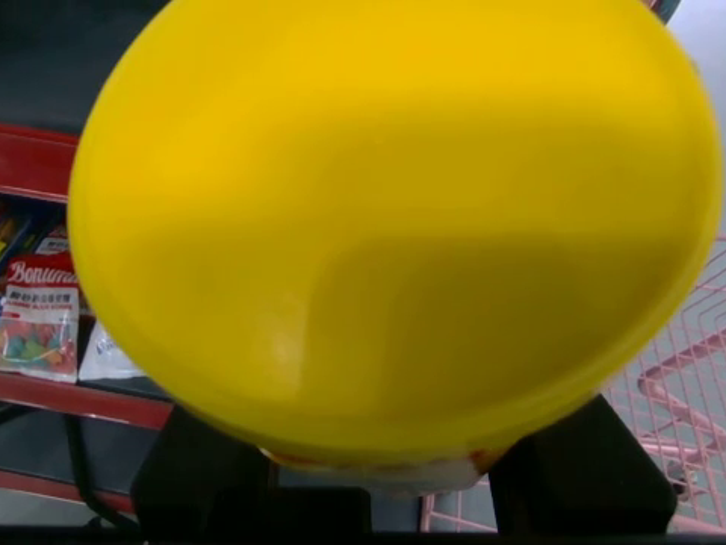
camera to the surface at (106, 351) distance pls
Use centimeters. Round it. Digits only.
62
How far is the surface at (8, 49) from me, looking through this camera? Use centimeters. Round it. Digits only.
31
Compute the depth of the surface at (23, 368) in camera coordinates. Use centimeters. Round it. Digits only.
60
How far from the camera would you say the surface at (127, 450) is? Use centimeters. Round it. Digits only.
95
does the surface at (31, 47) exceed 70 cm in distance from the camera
no
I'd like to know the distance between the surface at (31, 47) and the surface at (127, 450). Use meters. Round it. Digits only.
0.85
